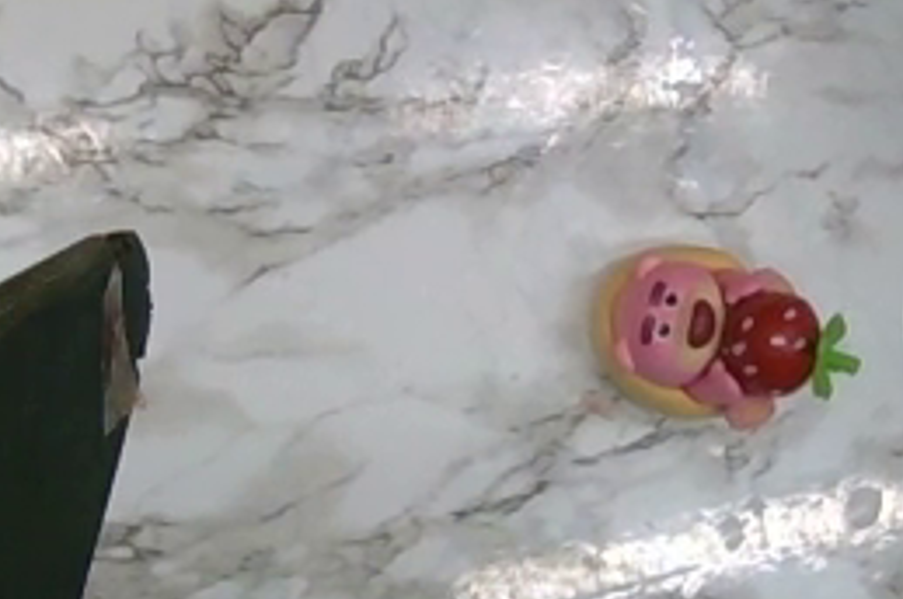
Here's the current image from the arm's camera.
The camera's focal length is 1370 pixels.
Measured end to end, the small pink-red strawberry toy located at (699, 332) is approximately eight centimetres.
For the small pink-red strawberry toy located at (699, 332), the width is five centimetres.
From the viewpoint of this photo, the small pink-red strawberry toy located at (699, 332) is forty centimetres away.
